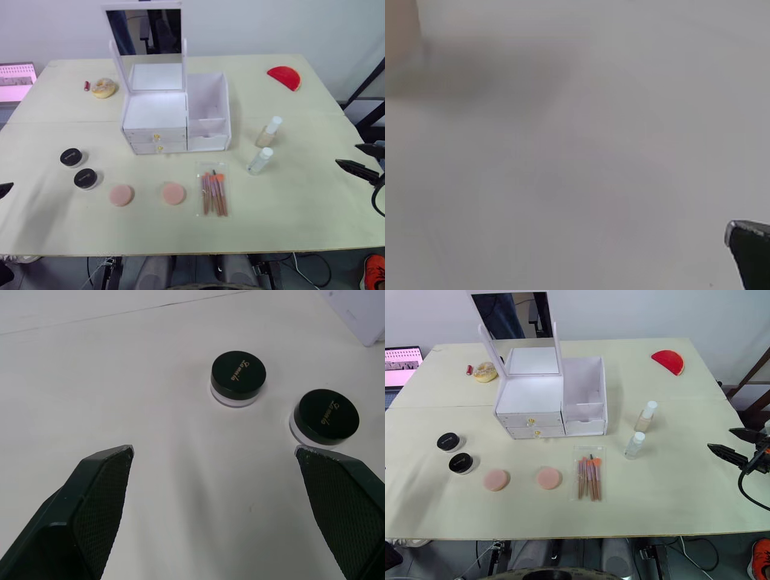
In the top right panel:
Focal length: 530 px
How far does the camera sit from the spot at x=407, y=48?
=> I'd say 0.238 m.
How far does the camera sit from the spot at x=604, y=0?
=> I'd say 0.289 m.
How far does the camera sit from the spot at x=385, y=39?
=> I'd say 0.226 m.
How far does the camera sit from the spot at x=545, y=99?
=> I'd say 0.243 m.
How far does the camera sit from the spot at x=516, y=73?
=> I'd say 0.251 m.
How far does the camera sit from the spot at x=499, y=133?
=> I'd say 0.228 m.
